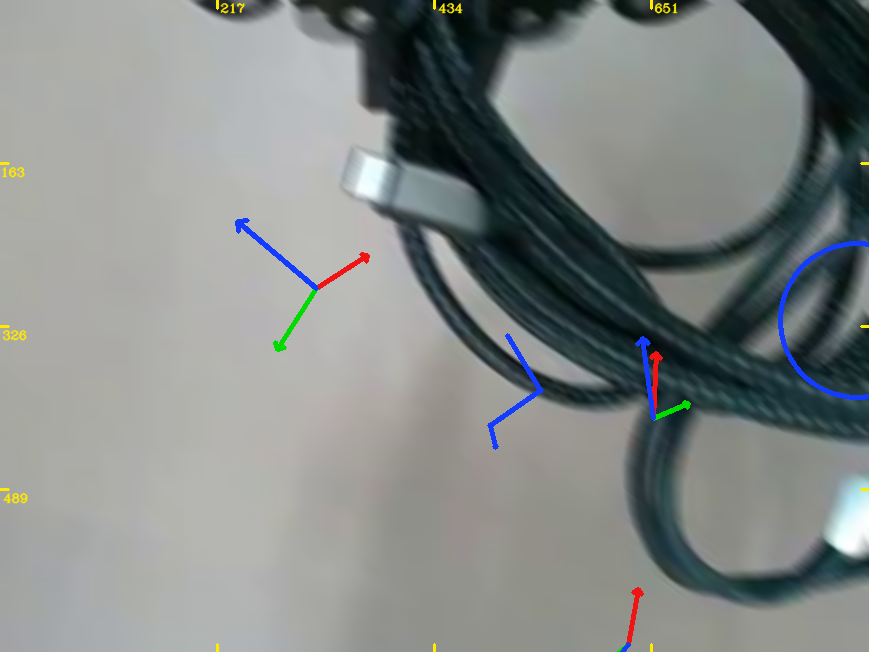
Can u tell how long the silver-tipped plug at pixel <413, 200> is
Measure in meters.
0.025 meters, roughly.
